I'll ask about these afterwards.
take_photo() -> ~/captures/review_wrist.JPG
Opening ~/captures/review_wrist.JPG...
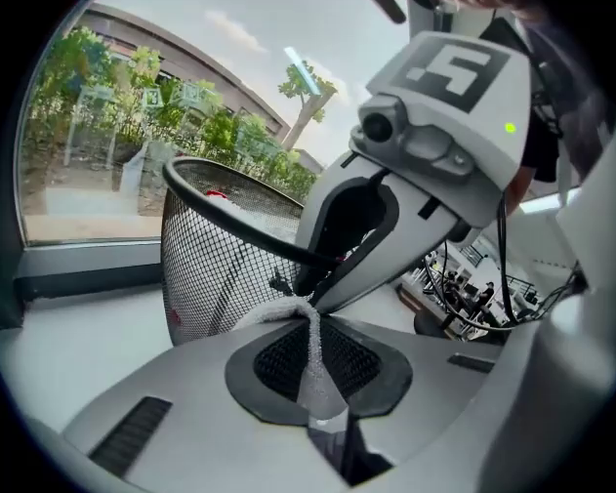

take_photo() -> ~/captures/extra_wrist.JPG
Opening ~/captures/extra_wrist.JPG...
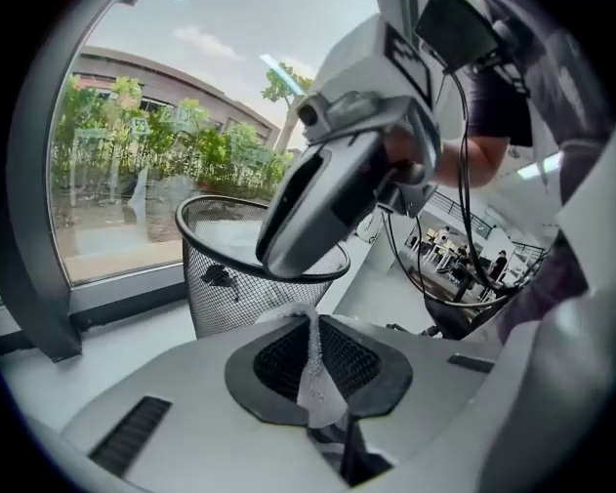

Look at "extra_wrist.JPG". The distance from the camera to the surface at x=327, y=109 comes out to 8.3 cm.
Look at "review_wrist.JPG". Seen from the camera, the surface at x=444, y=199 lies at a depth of 6.6 cm.
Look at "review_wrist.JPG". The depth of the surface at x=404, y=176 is 8.3 cm.
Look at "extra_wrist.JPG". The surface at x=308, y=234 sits 7.7 cm from the camera.
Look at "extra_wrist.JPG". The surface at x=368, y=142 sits 6.2 cm from the camera.
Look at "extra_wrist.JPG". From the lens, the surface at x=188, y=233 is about 11.0 cm away.
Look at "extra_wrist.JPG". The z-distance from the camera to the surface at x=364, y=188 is 7.4 cm.
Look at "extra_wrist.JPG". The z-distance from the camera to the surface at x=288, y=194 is 11.5 cm.
